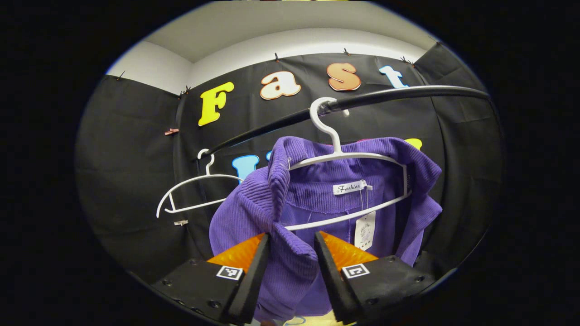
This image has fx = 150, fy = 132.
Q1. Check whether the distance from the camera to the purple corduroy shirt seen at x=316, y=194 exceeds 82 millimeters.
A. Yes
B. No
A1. A.

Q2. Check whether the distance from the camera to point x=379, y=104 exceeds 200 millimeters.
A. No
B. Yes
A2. B.

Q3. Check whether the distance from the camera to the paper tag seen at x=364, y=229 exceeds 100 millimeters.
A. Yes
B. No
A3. A.

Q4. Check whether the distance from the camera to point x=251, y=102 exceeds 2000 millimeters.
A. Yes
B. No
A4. B.

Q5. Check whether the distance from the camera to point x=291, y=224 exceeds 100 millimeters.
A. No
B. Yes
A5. B.

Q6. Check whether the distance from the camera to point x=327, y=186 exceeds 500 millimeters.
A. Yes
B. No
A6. B.

